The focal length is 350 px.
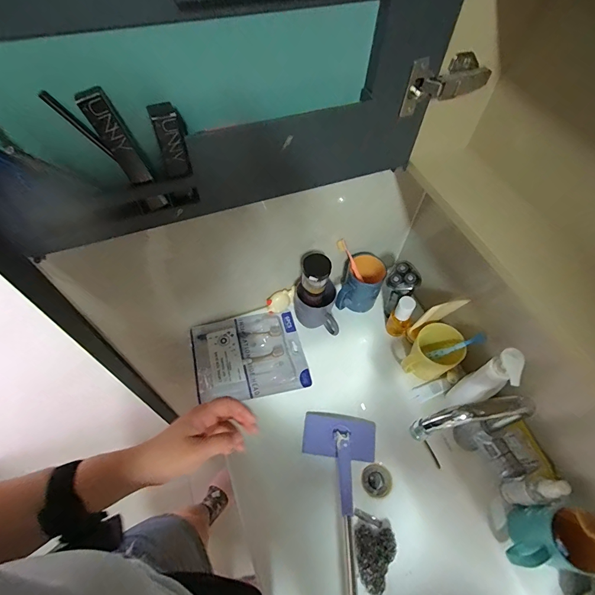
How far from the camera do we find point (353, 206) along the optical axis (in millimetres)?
689

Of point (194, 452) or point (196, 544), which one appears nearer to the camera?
point (194, 452)

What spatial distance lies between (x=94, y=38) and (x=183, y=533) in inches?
30.80

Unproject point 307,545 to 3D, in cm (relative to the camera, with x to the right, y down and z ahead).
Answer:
(1.8, 44.6, 62.5)

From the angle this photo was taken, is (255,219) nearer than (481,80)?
No

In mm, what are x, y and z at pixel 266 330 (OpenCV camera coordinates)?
(-67, 73, 754)

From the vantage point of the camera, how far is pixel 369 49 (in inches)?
14.24

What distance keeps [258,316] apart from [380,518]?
486 millimetres

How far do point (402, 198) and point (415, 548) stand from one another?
0.67 metres

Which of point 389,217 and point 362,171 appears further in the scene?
point 389,217

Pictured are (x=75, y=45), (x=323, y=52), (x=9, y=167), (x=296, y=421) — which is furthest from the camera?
(x=296, y=421)

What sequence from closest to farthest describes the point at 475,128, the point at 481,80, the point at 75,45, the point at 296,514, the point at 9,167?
the point at 75,45 → the point at 9,167 → the point at 481,80 → the point at 475,128 → the point at 296,514

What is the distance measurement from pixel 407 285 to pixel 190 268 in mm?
420

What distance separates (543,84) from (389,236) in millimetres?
366

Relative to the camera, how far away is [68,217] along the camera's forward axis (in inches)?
13.83

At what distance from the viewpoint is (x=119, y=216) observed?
1.211 feet

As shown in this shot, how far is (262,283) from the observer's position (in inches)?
29.39

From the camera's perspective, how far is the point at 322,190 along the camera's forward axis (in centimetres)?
66.4

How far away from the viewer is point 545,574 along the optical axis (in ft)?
1.73

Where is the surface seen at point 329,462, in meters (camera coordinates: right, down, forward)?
(0.066, 0.344, 0.724)

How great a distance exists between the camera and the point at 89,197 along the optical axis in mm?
343

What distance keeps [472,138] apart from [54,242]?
0.57 meters

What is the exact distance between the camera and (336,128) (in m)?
0.39
